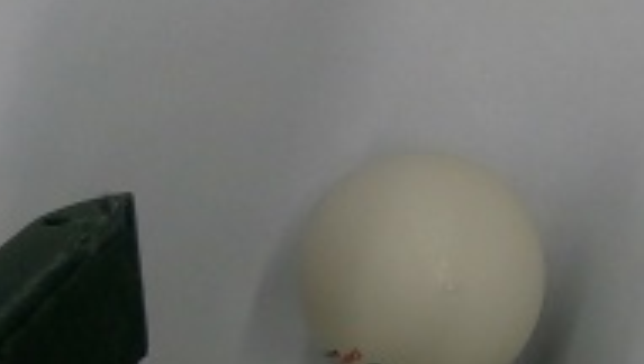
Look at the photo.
How far is the spot at (386, 349) from where the picture was taken? (in cm) 10.6
How far is the white ball located at (426, 275) from where the picture was taken? (in cm) 10.5
How far is the spot at (211, 28) from where the picture was taken? (in cm) 15.5
How far is the spot at (35, 304) from where the picture was taken? (in cm) 7.2
How far is the spot at (190, 149) from where the picture was taken? (in cm) 15.3
How far is the spot at (153, 45) from where the picture was taken? (in cm) 15.7
what depth is the spot at (332, 210) at
(in cm) 11.5
